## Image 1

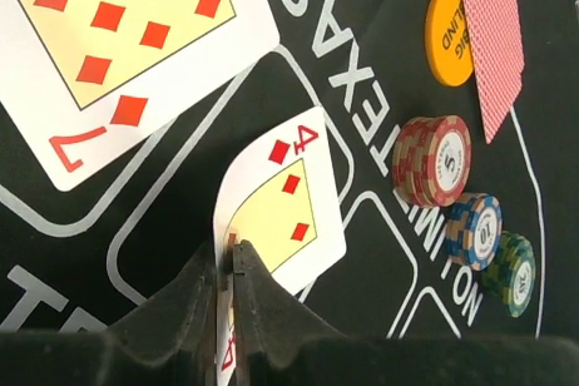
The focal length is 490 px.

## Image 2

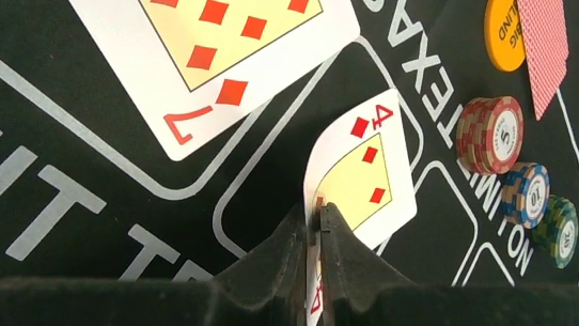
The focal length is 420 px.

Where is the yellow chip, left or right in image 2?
right
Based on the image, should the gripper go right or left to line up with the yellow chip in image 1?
right
